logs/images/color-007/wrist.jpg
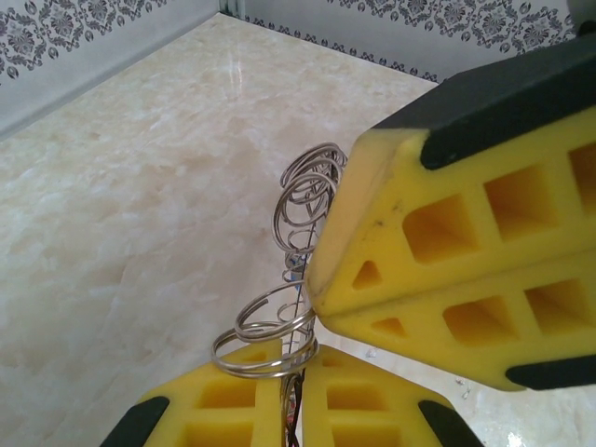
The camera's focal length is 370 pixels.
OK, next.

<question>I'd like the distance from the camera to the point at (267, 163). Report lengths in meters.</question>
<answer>0.436 m</answer>
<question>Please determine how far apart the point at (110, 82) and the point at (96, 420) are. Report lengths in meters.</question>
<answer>0.452 m</answer>
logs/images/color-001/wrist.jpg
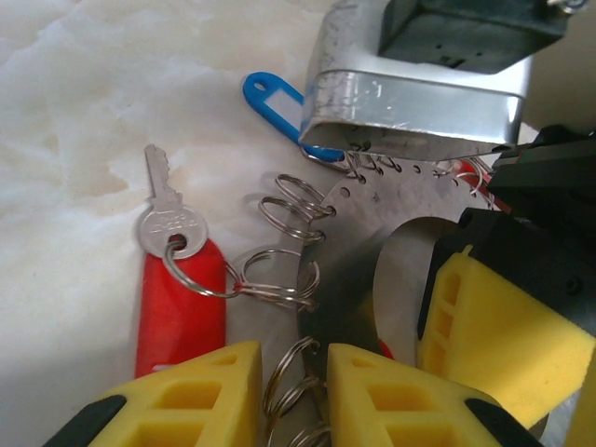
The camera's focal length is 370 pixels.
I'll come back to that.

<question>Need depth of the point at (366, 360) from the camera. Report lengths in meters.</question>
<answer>0.080 m</answer>
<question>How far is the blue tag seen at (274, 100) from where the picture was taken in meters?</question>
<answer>0.146 m</answer>
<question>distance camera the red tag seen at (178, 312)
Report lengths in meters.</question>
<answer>0.096 m</answer>
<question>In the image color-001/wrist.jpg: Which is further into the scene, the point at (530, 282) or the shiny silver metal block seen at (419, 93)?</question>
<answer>the point at (530, 282)</answer>
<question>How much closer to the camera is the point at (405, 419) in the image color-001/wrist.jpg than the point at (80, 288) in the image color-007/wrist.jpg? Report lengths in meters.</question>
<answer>0.267 m</answer>
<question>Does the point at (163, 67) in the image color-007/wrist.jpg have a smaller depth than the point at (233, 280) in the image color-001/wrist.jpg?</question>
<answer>nope</answer>
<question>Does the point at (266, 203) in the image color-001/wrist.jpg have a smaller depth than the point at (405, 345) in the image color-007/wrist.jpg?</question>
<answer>nope</answer>
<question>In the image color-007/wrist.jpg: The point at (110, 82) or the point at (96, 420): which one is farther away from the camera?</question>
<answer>the point at (110, 82)</answer>
